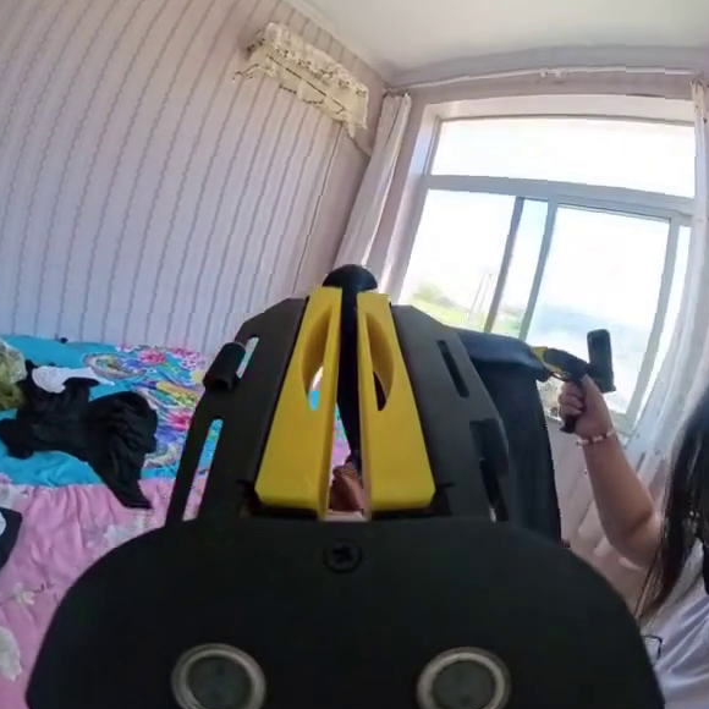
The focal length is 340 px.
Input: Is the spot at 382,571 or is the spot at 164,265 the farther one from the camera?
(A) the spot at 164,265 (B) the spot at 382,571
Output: A
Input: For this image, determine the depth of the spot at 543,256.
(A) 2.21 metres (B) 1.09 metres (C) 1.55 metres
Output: A
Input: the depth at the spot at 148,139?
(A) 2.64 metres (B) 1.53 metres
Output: B
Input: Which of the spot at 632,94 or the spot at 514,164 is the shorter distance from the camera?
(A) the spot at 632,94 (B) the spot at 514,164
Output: A
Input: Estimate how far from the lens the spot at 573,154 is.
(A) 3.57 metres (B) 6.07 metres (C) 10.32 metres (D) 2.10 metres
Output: D
